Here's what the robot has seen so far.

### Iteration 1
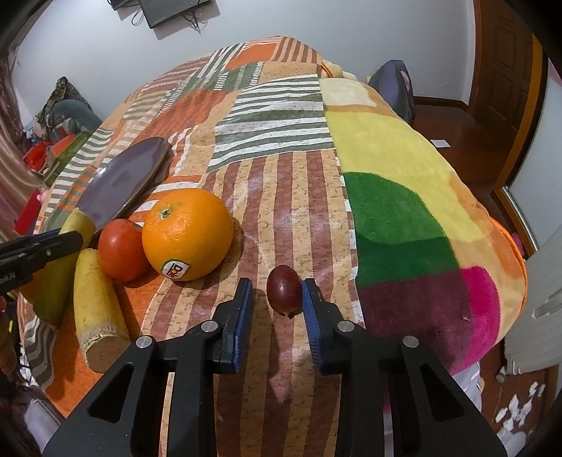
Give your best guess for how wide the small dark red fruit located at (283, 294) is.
0.7in

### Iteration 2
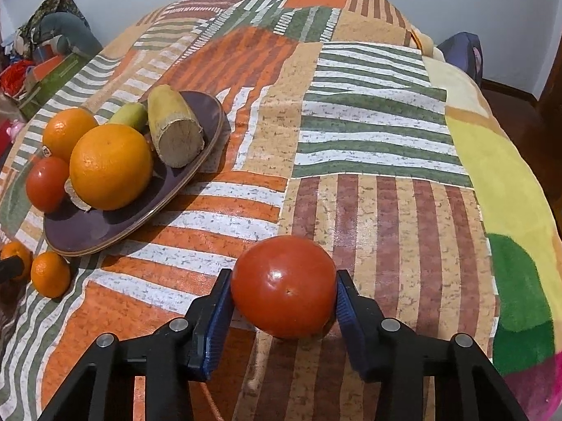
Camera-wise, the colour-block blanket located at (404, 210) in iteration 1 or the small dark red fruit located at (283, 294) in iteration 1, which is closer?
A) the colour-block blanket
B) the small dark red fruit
B
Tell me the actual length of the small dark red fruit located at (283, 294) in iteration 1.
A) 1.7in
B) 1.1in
B
